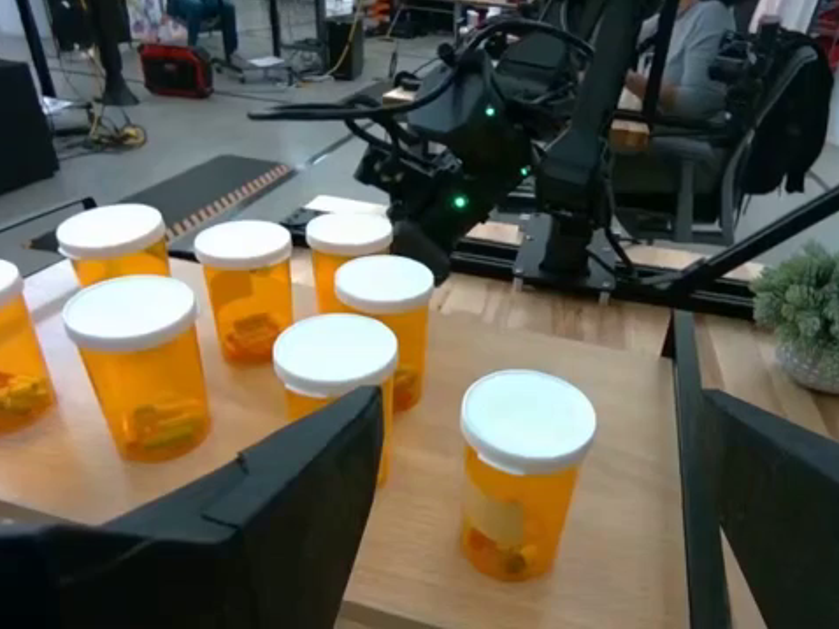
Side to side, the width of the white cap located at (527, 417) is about 0.044m.
